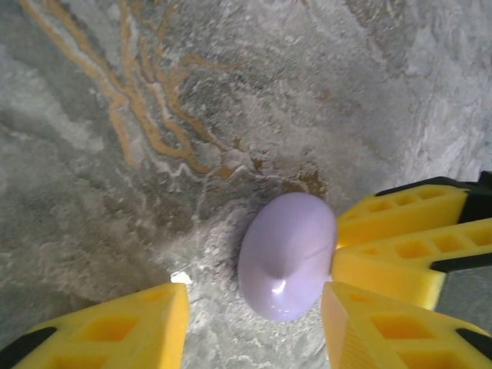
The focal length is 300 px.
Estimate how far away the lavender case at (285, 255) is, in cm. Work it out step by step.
True span: about 4.8 cm
Edge pixels: (271, 320), (299, 193)
Span in pixels = sqrt((299 - 271)^2 + (320 - 193)^2) = 130 px
Depth = focal length * true span / span in pixels = 300 * 4.8 / 130 = 11.1 cm
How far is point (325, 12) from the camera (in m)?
0.121
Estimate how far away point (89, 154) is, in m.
0.069
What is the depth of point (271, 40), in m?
0.103
